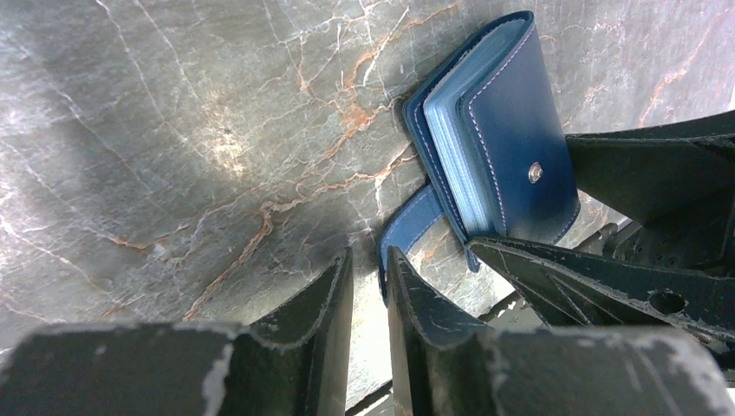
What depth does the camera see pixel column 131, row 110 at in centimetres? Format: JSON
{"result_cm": 9.5}
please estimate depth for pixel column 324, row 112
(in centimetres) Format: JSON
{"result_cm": 13.0}
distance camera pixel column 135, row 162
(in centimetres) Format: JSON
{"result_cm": 9.9}
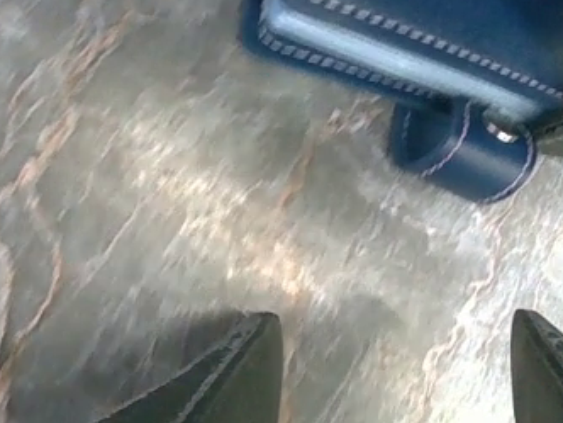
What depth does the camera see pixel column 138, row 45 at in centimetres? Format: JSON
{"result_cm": 14.8}
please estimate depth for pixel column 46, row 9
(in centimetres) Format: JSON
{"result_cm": 14.2}
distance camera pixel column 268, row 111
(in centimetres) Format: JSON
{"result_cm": 15.7}
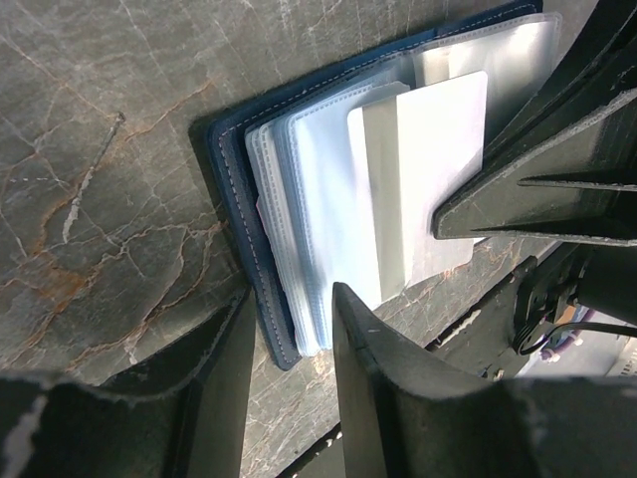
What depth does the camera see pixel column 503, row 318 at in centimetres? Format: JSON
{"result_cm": 32.3}
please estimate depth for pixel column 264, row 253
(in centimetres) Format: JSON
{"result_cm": 14.6}
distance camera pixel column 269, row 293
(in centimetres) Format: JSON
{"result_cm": 15.5}
